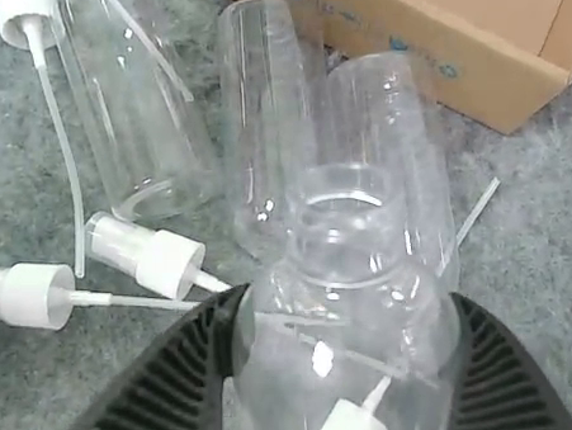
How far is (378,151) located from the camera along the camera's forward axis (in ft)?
0.697

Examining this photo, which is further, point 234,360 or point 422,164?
point 422,164

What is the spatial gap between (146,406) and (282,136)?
0.138m

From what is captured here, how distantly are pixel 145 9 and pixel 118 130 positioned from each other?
2.20 inches

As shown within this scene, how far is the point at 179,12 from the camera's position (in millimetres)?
255

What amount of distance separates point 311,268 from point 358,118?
10.0cm

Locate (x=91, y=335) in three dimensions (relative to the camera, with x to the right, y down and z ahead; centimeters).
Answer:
(-7.2, 4.5, 22.1)

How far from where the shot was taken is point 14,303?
0.663 ft

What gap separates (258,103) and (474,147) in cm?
9.5

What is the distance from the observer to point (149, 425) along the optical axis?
0.093 metres

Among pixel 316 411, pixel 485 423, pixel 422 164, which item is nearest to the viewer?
pixel 485 423

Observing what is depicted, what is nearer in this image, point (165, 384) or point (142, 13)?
point (165, 384)

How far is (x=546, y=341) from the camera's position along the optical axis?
0.726 ft

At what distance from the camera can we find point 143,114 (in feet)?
0.788

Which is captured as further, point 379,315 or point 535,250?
point 535,250

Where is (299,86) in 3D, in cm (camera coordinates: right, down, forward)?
(0.5, -5.0, 22.2)

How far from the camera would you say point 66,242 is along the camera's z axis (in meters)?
0.230

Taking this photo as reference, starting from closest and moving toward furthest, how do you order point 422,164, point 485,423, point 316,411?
point 485,423 < point 316,411 < point 422,164

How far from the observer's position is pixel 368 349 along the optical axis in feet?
0.400

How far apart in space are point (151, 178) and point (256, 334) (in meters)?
0.125

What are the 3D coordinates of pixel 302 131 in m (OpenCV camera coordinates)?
(0.006, -0.032, 0.218)

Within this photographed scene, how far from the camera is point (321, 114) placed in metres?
0.224
